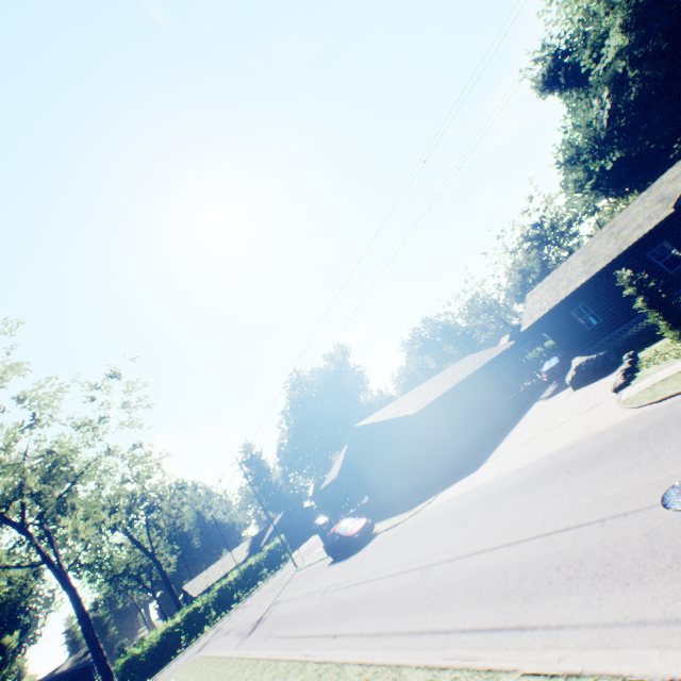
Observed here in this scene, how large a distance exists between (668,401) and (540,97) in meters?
40.9

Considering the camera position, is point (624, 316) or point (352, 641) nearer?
point (352, 641)

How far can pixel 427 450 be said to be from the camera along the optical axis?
24703 mm

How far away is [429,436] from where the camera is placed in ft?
81.7

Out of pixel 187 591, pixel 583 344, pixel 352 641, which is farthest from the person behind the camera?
pixel 187 591

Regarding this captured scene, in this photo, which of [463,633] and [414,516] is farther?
[414,516]

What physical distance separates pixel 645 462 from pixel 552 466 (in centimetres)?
385

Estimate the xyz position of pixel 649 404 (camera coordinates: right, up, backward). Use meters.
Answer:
(9.63, -2.01, -10.61)

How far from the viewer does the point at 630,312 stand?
20562 mm

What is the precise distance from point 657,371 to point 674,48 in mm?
30563

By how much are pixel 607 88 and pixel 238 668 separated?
4730 centimetres

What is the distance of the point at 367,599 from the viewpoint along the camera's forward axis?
12203mm

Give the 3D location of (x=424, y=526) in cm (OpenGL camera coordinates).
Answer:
(384, -854, -1566)

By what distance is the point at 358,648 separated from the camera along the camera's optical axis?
9.38 metres

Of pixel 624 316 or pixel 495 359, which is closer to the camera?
pixel 624 316

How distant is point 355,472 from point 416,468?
7359mm

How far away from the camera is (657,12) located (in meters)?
24.9

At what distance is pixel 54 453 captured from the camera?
902 inches

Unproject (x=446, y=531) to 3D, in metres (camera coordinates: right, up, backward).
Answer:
(4.03, -7.27, -12.95)

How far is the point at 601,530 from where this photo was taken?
22.3 feet

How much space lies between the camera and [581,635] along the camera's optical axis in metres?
4.98

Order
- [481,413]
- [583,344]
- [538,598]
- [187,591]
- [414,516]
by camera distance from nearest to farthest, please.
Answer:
[538,598]
[414,516]
[583,344]
[481,413]
[187,591]

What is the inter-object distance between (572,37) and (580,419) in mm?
36752
